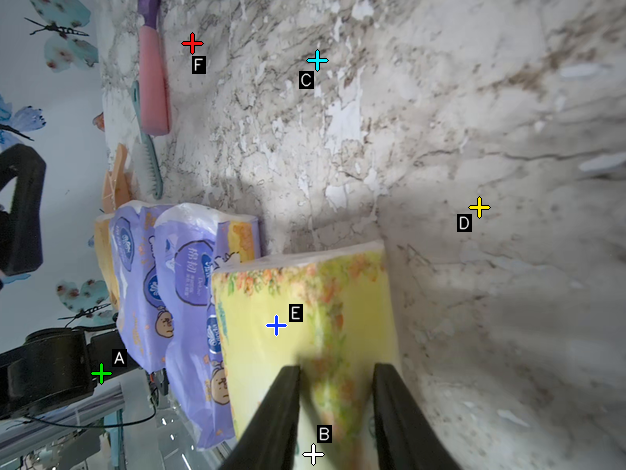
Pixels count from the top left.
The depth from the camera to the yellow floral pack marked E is 97 mm.
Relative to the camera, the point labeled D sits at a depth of 93 mm.
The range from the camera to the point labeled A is 376 mm.
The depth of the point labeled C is 142 mm.
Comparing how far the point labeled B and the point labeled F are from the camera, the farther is the point labeled F.
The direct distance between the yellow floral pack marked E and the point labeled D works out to 85 mm.
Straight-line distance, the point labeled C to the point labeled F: 170 mm.
